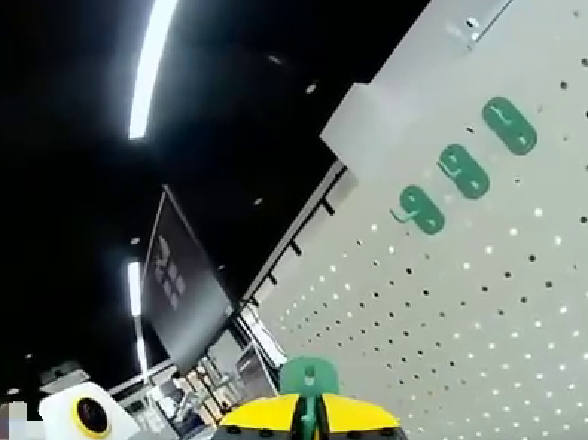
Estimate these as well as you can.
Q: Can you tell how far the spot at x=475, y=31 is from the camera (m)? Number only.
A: 1.57
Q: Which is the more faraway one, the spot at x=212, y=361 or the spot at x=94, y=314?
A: spot at x=212, y=361
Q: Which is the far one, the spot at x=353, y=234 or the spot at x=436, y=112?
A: spot at x=353, y=234
